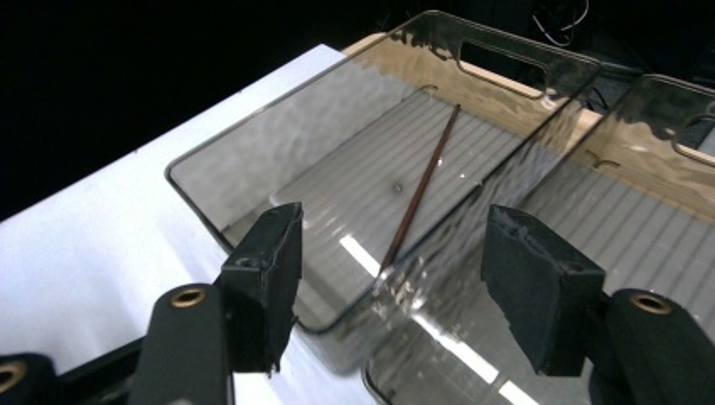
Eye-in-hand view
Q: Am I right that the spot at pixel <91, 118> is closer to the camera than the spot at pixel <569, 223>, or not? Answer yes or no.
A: No.
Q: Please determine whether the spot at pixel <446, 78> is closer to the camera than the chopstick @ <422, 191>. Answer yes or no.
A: No.
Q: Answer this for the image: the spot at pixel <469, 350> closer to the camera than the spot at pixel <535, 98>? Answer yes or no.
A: Yes.
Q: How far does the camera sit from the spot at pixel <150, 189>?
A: The spot at pixel <150, 189> sits about 12.9 inches away.
